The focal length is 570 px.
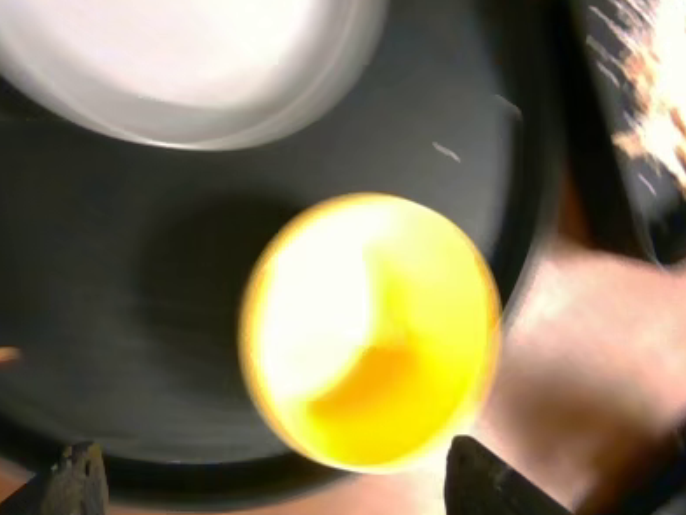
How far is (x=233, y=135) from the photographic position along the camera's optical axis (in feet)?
0.847

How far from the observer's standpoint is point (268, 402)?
23.2cm

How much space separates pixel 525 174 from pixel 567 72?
59mm

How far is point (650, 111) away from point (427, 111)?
0.168 meters

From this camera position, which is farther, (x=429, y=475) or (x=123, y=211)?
(x=429, y=475)

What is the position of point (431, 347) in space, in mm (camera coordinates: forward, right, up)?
(298, 45, -46)

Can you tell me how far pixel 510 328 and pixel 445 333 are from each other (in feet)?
0.243

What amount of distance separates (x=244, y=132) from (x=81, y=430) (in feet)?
0.503

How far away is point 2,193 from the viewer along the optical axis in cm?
22.4

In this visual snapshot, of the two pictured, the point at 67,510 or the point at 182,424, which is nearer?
the point at 67,510

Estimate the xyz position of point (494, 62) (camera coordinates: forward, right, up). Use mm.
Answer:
(335, 85, 111)

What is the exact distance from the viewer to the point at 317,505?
0.297 metres

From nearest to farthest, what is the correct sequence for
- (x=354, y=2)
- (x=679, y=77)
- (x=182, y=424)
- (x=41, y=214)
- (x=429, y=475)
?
(x=41, y=214) → (x=182, y=424) → (x=354, y=2) → (x=429, y=475) → (x=679, y=77)

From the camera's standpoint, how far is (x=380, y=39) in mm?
302

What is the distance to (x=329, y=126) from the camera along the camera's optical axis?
290 millimetres

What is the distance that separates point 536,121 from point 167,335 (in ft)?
0.772

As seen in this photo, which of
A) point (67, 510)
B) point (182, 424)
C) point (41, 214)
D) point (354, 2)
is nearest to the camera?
point (67, 510)

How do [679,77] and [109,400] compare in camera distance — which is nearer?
[109,400]

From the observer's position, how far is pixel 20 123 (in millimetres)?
227

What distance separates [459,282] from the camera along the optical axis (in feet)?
0.920

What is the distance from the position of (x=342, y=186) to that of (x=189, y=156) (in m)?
0.079

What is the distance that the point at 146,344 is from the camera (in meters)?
0.252

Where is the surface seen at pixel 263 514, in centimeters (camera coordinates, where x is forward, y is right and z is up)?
(28.3, -4.1, -13.0)
